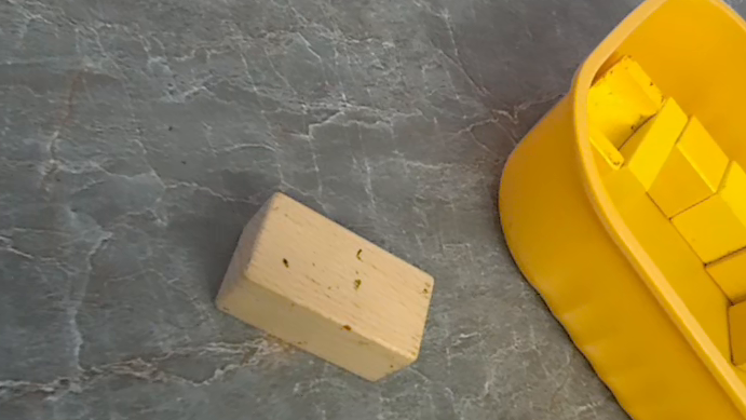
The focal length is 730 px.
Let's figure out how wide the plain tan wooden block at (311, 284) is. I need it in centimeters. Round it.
4 cm
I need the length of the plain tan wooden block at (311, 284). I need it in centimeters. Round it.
6 cm
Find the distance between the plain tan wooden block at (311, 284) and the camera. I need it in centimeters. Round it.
22 cm
